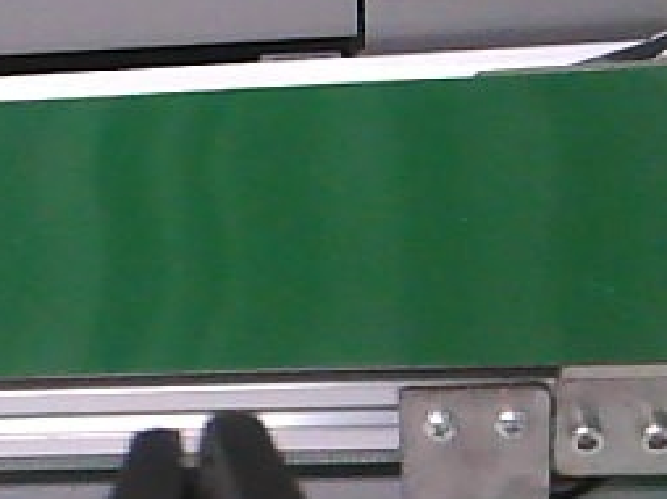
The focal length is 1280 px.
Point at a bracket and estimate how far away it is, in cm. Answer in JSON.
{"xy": [484, 497], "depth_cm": 29.5}
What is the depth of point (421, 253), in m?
0.326
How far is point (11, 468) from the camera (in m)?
0.313
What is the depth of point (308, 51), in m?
0.604
